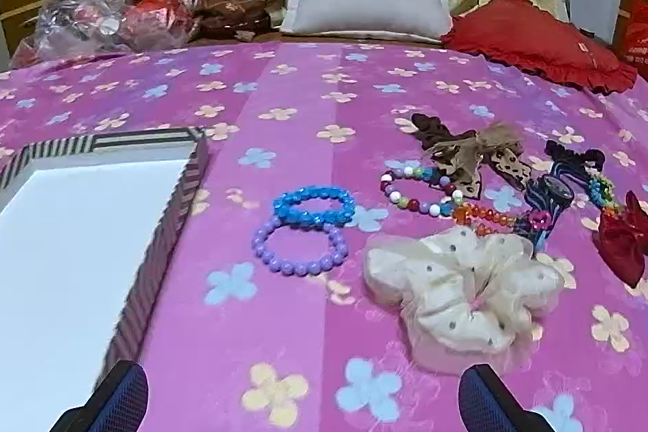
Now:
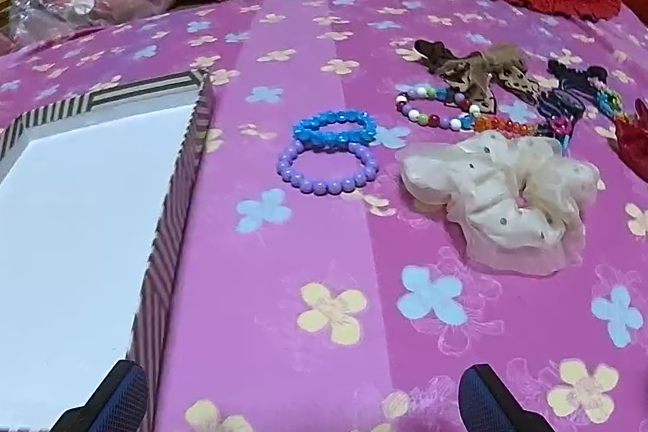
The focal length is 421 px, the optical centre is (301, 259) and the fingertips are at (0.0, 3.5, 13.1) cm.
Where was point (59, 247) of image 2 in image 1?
[45, 290]
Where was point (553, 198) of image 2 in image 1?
[506, 307]
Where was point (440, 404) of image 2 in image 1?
out of view
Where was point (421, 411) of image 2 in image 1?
out of view
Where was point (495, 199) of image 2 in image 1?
[447, 303]
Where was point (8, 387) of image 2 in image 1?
out of view
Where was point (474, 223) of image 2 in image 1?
[422, 325]
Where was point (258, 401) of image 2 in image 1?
out of view
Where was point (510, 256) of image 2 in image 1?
[456, 358]
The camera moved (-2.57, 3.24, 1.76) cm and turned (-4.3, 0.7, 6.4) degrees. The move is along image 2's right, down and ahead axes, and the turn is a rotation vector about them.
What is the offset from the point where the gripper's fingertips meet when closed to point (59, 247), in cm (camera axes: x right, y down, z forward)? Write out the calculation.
Match in image 1: (45, 290)
Lens distortion: too large to triangulate
Estimated depth ≈ 26.2 cm
Right of the camera ≈ -17.1 cm
Down from the camera ≈ -0.9 cm
From the fingertips = (right, down, depth) - fingertips = (-17.1, -0.9, 26.2) - (0.0, 3.5, 13.1) = (-17.1, -4.4, 13.1) cm
Would closing now pinch that exact spot? no
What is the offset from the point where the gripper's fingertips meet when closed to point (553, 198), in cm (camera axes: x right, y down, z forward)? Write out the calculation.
Match in image 1: (506, 307)
Lens distortion: too large to triangulate
Estimated depth ≈ 20.7 cm
Right of the camera ≈ 14.3 cm
Down from the camera ≈ -3.5 cm
From the fingertips = (right, down, depth) - fingertips = (14.3, -3.5, 20.7) - (0.0, 3.5, 13.1) = (14.3, -7.0, 7.6) cm
Would closing now pinch that exact spot? no
